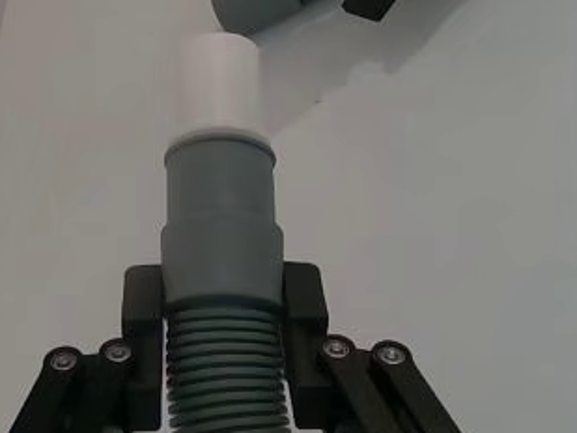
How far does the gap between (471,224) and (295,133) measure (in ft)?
0.30

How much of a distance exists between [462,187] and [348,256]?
0.05m

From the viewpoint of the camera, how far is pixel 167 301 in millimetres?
159

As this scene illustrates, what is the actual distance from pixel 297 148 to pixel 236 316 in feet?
0.57

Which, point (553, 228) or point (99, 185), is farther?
point (99, 185)

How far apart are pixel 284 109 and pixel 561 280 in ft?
0.47

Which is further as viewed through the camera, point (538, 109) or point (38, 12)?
point (38, 12)

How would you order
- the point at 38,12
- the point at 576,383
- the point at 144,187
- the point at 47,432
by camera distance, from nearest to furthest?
the point at 47,432
the point at 576,383
the point at 144,187
the point at 38,12

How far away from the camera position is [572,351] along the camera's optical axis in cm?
24.0

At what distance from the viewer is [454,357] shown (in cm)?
24.9

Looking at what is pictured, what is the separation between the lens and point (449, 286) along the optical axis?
0.867 feet

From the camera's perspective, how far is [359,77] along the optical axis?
1.102ft

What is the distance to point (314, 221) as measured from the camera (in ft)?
0.98

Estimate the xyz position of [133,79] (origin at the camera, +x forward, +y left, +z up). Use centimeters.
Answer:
(38.5, 8.3, 7.3)

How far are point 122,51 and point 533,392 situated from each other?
0.28 meters

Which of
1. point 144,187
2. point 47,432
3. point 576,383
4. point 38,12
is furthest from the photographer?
point 38,12

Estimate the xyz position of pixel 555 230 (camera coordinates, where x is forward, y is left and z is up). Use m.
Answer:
(0.266, -0.091, -0.005)

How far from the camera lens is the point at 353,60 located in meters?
0.34

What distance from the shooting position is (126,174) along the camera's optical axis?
34.5 cm

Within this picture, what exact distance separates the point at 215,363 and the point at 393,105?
195mm

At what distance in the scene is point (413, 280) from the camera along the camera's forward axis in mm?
270

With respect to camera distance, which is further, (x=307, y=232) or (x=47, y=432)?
(x=307, y=232)

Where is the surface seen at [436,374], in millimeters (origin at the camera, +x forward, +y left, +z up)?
(247, -47, -51)
